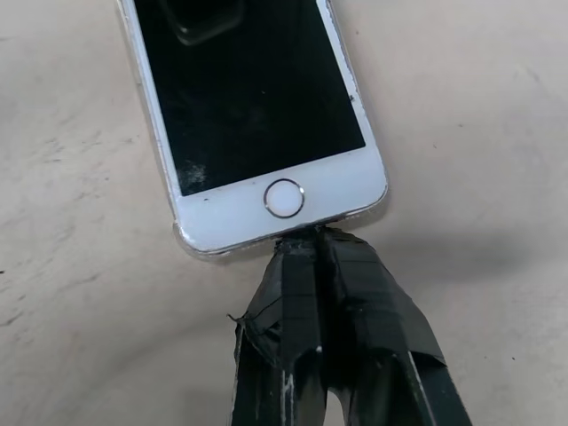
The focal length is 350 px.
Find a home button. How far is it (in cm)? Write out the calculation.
Position in the image: (284, 196)
Edge pixels: (264, 198), (303, 198)
Apparent size = 303 - 264 = 39 px
Actual size ≈ 1.0 cm
Depth = focal length × actual size / apparent size = 350 × 1.0 / 39 = 9.0 cm
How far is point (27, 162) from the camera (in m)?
0.103
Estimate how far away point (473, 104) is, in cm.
11.1
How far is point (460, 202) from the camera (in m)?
0.106
